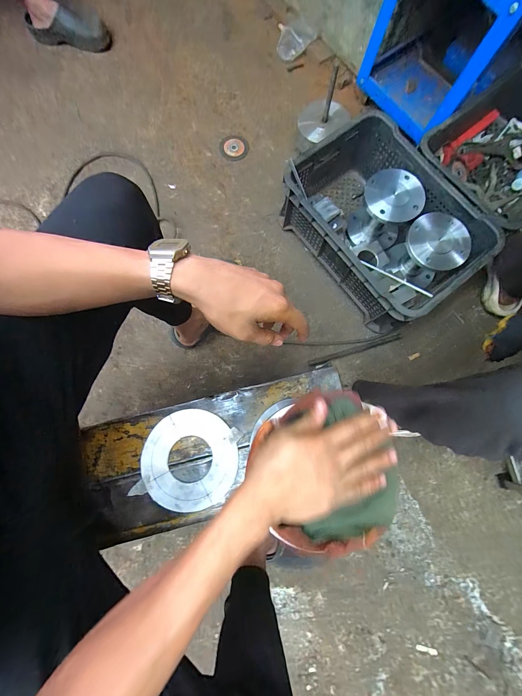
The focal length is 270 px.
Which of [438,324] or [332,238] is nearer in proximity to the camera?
[332,238]

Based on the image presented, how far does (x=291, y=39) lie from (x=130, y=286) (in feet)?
4.44

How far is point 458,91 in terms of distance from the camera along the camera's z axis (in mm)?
758

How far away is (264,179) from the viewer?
911 mm

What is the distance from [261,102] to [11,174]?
855 millimetres

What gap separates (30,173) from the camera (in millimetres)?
879

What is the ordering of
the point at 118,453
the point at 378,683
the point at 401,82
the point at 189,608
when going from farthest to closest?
the point at 401,82 > the point at 378,683 > the point at 118,453 > the point at 189,608

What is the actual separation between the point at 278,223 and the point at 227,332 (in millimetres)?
731

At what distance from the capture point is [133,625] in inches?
8.78

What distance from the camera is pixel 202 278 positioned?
0.24 metres

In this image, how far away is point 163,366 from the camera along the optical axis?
80.2cm

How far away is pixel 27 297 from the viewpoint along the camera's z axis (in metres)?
0.25

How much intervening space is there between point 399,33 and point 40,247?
1.32 meters

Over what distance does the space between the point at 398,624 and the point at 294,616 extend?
0.27 m

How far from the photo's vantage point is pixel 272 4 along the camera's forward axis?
3.798 ft

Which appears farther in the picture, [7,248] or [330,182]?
[330,182]

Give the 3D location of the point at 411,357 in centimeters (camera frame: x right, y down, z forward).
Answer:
(45.6, 3.0, 82.4)

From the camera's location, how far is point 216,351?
0.81 metres

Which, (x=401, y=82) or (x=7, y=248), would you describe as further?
(x=401, y=82)

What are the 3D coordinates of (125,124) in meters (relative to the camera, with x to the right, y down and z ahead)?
(-0.453, -0.744, 0.909)

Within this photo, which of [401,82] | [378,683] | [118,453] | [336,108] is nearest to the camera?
[118,453]

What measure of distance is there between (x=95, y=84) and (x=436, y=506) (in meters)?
1.62

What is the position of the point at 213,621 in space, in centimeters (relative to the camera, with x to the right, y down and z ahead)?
(-12.0, 69.4, 69.2)
